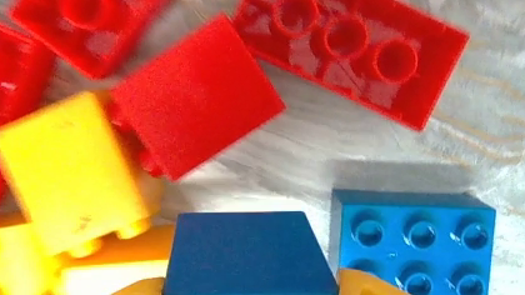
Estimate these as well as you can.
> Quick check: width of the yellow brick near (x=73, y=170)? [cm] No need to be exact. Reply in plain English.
Edge to edge, the yellow brick near (x=73, y=170) spans 3 cm.
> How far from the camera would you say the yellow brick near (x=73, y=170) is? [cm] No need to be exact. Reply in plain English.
In this image, the depth of the yellow brick near (x=73, y=170) is roughly 14 cm.
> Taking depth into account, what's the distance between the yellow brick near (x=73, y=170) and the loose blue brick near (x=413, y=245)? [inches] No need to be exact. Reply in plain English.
Between the yellow brick near (x=73, y=170) and the loose blue brick near (x=413, y=245), the distance is 4 in.
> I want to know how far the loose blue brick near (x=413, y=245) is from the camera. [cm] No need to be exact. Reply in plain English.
Along the camera's viewing axis, the loose blue brick near (x=413, y=245) is 15 cm out.
